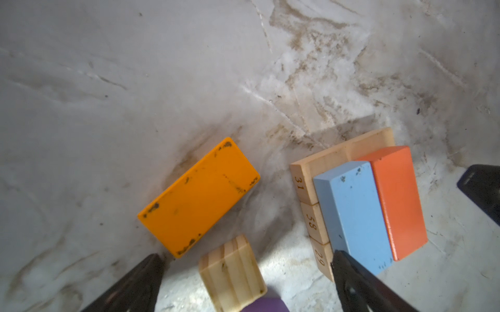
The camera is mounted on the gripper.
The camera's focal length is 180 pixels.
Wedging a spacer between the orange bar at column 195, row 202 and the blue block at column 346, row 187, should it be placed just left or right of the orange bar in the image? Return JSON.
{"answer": "right"}

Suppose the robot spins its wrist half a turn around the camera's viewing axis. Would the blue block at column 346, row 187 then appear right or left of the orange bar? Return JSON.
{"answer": "left"}

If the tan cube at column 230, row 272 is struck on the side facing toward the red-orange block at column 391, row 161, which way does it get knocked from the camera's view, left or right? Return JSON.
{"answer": "left"}

